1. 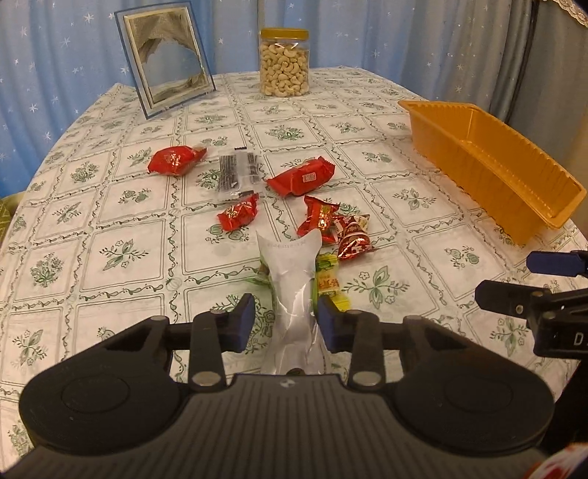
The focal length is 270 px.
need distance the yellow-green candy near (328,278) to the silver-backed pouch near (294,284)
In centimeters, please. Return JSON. {"result_cm": 4.0}
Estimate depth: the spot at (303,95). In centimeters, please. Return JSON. {"result_cm": 48.7}
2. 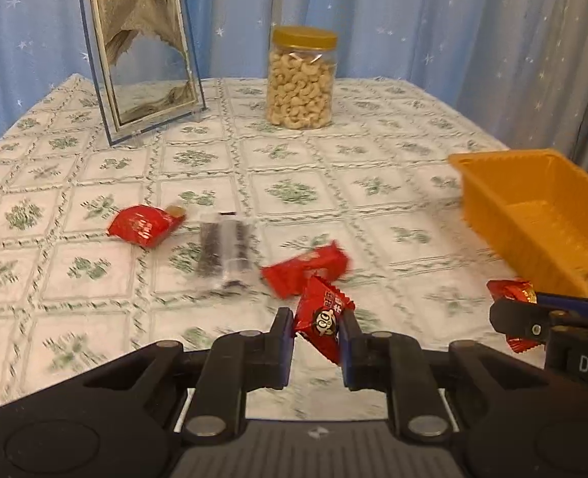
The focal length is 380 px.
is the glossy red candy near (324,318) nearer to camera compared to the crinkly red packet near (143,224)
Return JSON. {"result": true}
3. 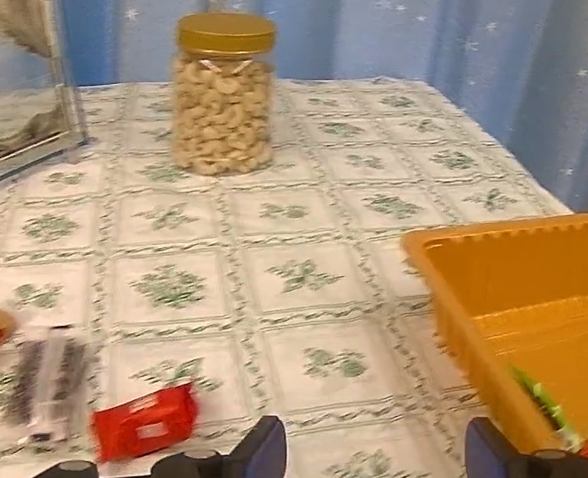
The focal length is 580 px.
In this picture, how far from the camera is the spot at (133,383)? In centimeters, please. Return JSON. {"result_cm": 33.1}
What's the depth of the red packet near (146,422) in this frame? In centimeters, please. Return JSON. {"result_cm": 27.8}
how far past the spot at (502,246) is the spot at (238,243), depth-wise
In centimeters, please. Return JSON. {"result_cm": 6.5}
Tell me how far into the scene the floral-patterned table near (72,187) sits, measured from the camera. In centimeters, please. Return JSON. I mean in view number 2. {"result_cm": 37.4}
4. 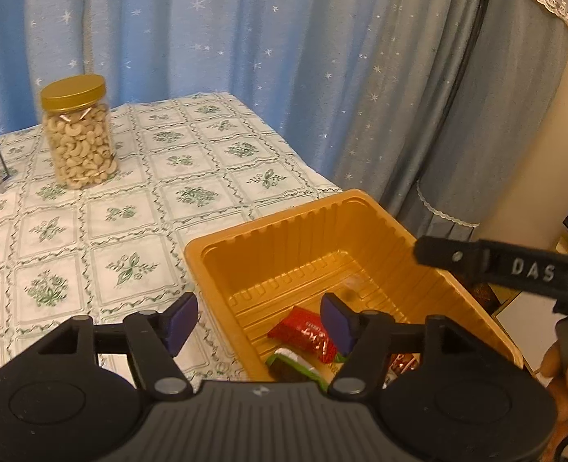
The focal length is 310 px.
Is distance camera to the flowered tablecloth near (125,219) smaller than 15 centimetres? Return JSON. {"result": false}
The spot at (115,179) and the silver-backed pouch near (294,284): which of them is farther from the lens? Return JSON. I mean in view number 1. {"result": "spot at (115,179)"}
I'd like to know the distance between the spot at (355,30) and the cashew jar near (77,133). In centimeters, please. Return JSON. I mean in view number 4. {"result_cm": 79.3}
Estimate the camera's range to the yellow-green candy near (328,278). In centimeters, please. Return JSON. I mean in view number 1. {"result_cm": 19.1}
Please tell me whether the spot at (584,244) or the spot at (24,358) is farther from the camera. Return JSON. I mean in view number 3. {"result": "spot at (584,244)"}
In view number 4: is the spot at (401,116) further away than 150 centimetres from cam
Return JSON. {"result": false}
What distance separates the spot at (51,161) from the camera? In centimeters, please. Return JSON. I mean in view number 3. {"result_cm": 54.8}
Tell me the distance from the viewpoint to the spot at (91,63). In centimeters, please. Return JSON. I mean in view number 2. {"result_cm": 38.1}
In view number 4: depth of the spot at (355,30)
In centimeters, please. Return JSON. {"result_cm": 73.9}
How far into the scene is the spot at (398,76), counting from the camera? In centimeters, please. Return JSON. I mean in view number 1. {"result_cm": 87.0}
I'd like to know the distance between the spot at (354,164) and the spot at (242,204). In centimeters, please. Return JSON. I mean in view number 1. {"result_cm": 15.9}
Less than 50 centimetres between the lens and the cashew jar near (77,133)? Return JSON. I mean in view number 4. {"result": true}
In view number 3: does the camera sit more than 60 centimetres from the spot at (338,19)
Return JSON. {"result": true}
